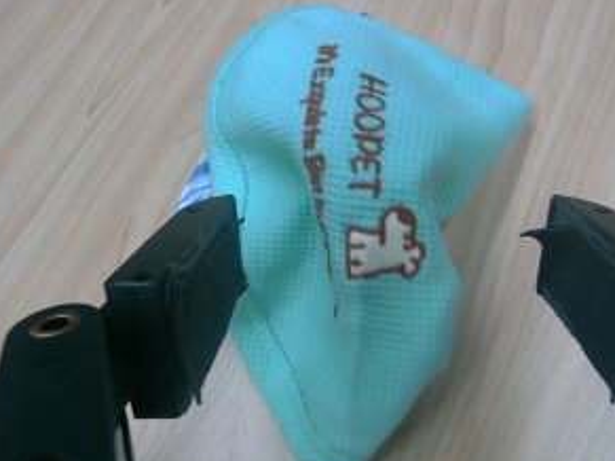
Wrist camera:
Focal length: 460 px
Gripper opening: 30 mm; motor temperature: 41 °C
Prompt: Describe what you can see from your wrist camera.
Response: A turquoise fabric item with brown lettering and a small embroidered animal lies crumpled on a light wood-grain surface. A bit of something blue and white peeks out from behind its left side. Dark gripper fingers are visible at the left and right edges of the view.

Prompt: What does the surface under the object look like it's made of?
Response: Light wood or wood-effect laminate

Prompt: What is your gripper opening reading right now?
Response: 30 mm

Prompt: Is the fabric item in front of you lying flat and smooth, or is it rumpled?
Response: It is rumpled, with folds and raised parts.

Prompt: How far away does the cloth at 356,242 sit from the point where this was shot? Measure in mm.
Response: I'd estimate 139 mm.

